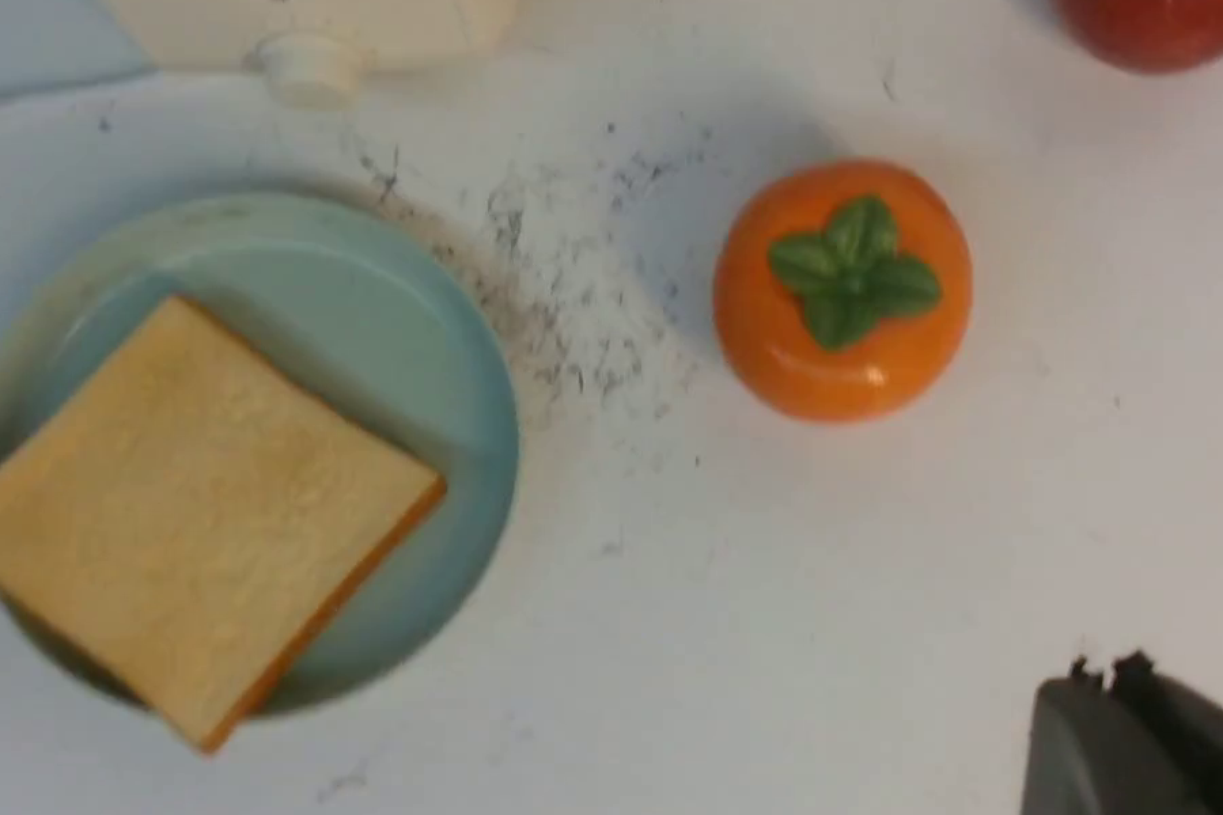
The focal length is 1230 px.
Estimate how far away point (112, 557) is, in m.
0.41
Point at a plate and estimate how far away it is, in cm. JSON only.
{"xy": [329, 290], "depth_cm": 45.8}
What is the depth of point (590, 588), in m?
0.44
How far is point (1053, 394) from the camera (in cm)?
44.0
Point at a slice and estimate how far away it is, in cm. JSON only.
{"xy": [196, 511], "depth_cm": 41.7}
